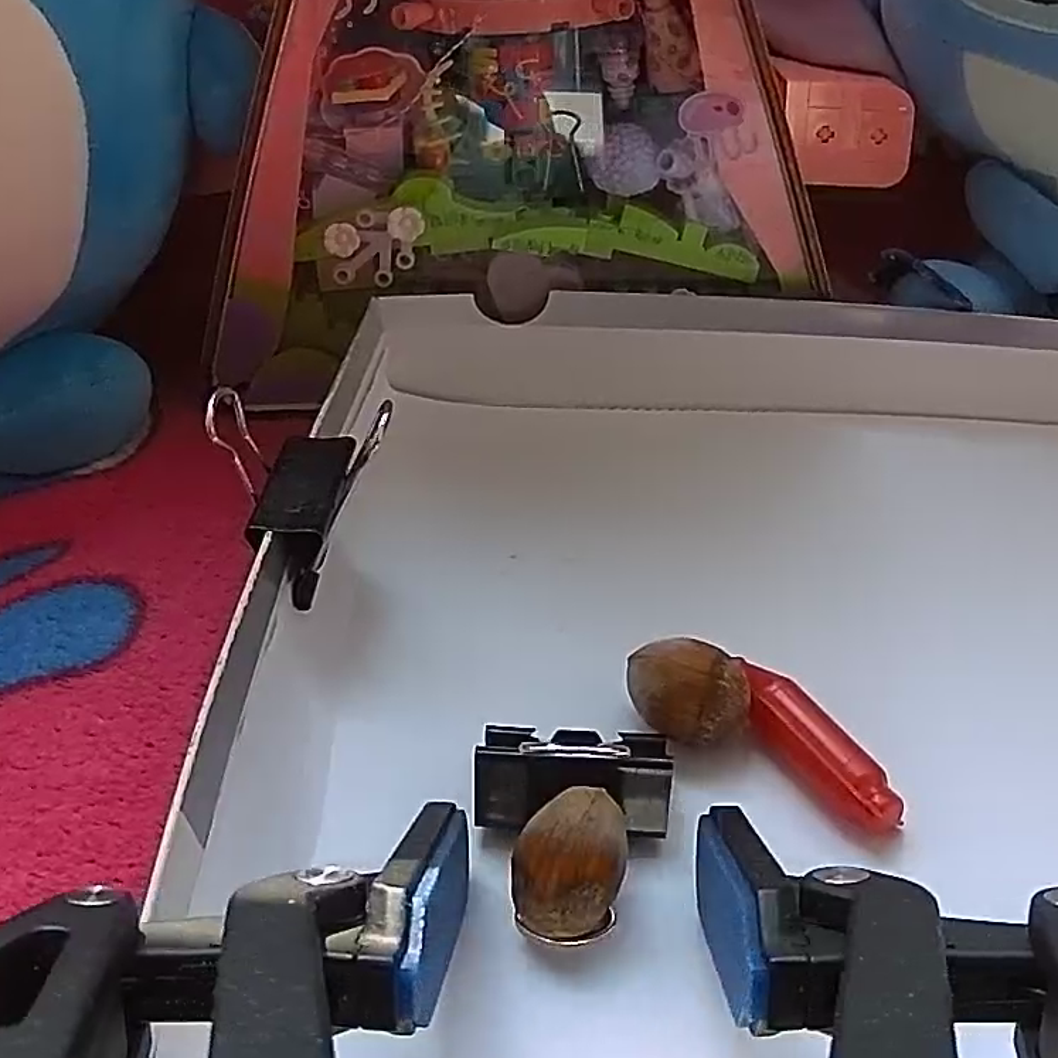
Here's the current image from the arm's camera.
If this photo were cropped to just its right half, would most of the black binder clip @ (308, 482) survive the crop? no
Looking at a see-through print of this image from behind, is the brown hazelnut @ (567, 871) to the right or left of the black binder clip @ (308, 482)? left
